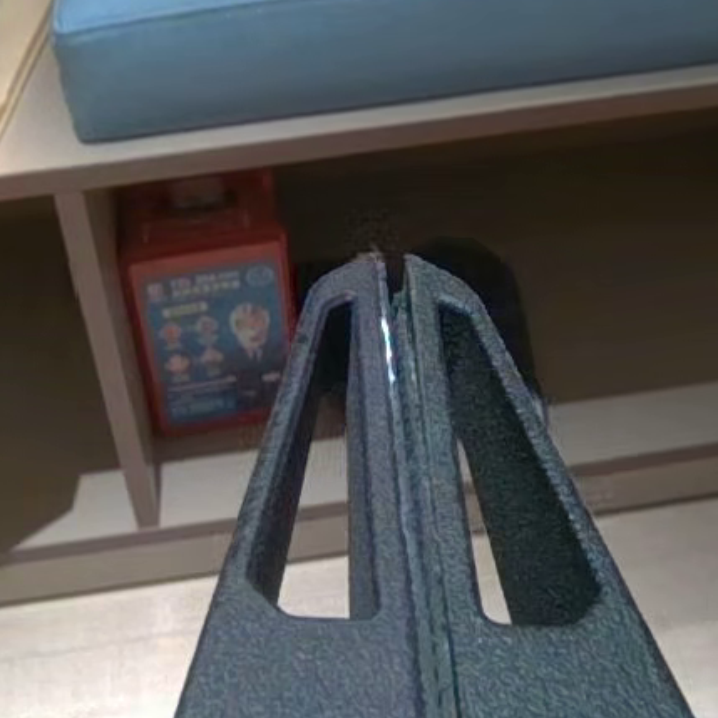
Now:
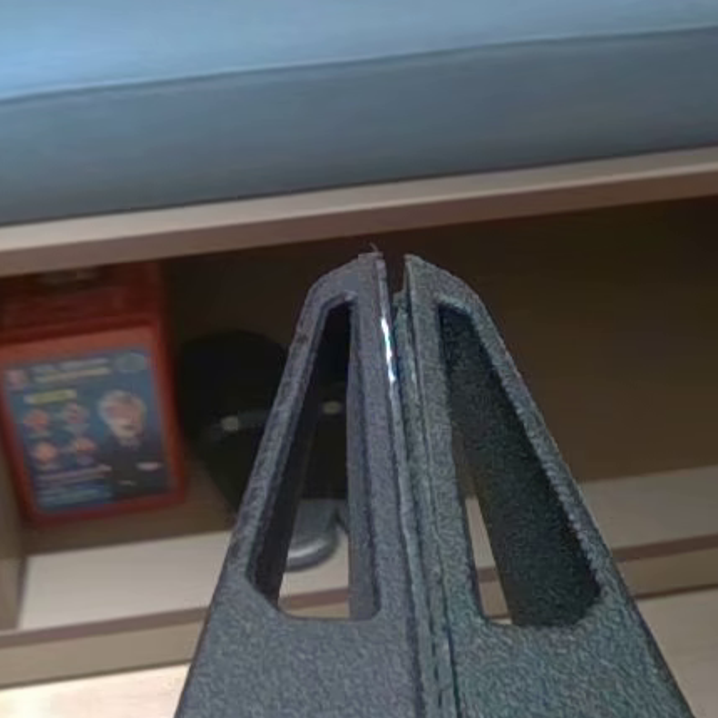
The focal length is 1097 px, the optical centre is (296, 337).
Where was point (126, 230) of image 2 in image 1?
[282, 134]
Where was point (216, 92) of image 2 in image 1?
[366, 4]
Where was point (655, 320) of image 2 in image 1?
out of view
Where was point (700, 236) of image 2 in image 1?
out of view
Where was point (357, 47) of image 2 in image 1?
out of view
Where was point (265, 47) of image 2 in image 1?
out of view
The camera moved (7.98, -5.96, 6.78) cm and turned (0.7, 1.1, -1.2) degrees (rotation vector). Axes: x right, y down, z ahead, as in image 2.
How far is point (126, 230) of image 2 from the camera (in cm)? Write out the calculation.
In image 1: (282, 134)
Lens distortion: small
Corrected for the turn = (282, 134) rotated by (-0.7, -1.1, 1.2) degrees = (265, 147)
Disparity in x = 265 - 126 = 139 px
Pixels from centre = 265 - 296 = -31 px
Depth = (focal length * move right - pixels from centre * move ahead) / disparity = (1097 * 7.98 - (-31) * 6.78) / 139 = (8754.06 - (-210.18)) / 139 = 8964.24 / 139 = 64.5 cm
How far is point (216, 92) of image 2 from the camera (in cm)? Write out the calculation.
In image 1: (366, 4)
Lens distortion: small
Corrected for the turn = (366, 4) rotated by (-0.7, -1.1, 1.2) degrees = (351, 20)
Disparity in x = 351 - 216 = 135 px
Pixels from centre = 351 - 296 = 55 px
Depth = (focal length * move right - pixels from centre * move ahead) / disparity = (1097 * 7.98 - 55 * 6.78) / 135 = (8754.06 - 372.9) / 135 = 8381.16 / 135 = 62.1 cm
